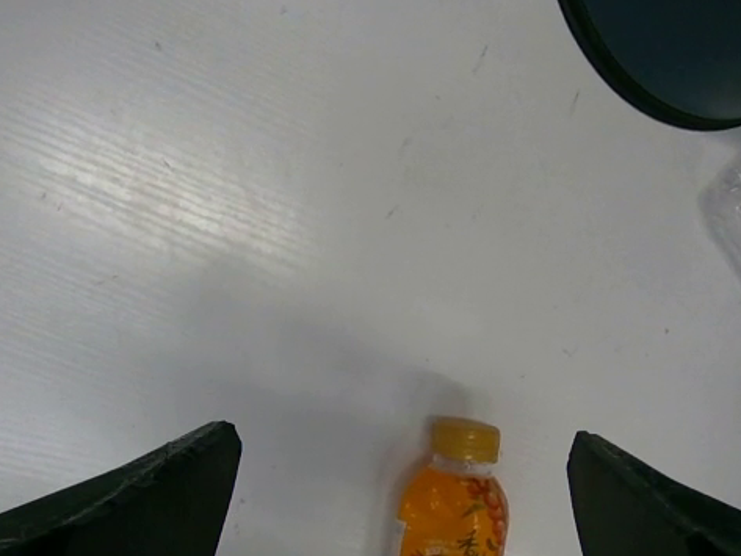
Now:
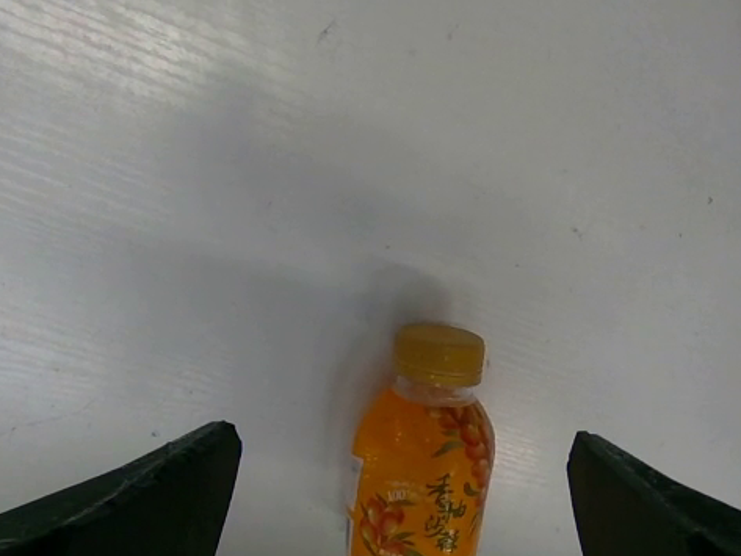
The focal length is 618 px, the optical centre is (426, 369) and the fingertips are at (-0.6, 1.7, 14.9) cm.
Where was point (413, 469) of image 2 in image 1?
[446, 528]
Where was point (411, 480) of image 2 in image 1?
[444, 537]
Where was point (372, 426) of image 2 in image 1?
[413, 495]
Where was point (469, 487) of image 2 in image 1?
[490, 543]
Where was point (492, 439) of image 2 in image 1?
[507, 508]
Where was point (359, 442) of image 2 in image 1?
[402, 509]
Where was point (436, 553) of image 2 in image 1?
out of view
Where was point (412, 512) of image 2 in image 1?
out of view
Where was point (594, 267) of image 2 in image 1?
[582, 378]
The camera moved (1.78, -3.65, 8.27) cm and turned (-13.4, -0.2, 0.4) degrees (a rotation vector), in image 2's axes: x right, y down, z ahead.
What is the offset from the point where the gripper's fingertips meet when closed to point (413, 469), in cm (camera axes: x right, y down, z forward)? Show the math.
In image 1: (446, 528)
Lens distortion: small
Corrected for the turn = (446, 528) rotated by (13.4, 0.2, -0.4) degrees = (448, 380)
Parallax in y = 380 - 469 = -89 px
Pixels from centre = 380 - 369 = 11 px
Depth = (focal length · move down - pixels from centre · move ahead) / parallax = (618 · (-3.65) - 11 · 8.27) / (-89) = (-2255.7 - 90.97) / (-89) = -2346.67 / (-89) = 26.4 cm
Right of the camera = (x - centre x) · depth / focal length = (413 - 426) · 26.4 / 618 = -0.6 cm
Down from the camera = (y - centre y) · depth / focal length = (469 - 369) · 26.4 / 618 = 4.3 cm
Offset = (right, down, depth) - fingertips = (-0.6, 4.3, 26.4) - (-0.6, 1.7, 14.9) = (0.0, 2.6, 11.5) cm
Between the fingers? no
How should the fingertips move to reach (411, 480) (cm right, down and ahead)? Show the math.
In image 1: (444, 537)
Lens distortion: small
Corrected for the turn = (444, 537) rotated by (13.4, 0.2, -0.4) degrees = (446, 388)
Parallax in y = 388 - 480 = -92 px
Pixels from centre = 388 - 369 = 19 px
Depth = (focal length · move down - pixels from centre · move ahead) / parallax = (618 · (-3.65) - 19 · 8.27) / (-92) = (-2255.7 - 157.13) / (-92) = -2412.83 / (-92) = 26.2 cm
Right of the camera = (x - centre x) · depth / focal length = (411 - 426) · 26.2 / 618 = -0.6 cm
Down from the camera = (y - centre y) · depth / focal length = (480 - 369) · 26.2 / 618 = 4.7 cm
Offset = (right, down, depth) - fingertips = (-0.6, 4.7, 26.2) - (-0.6, 1.7, 14.9) = (0.0, 3.0, 11.3) cm
Between the fingers? no
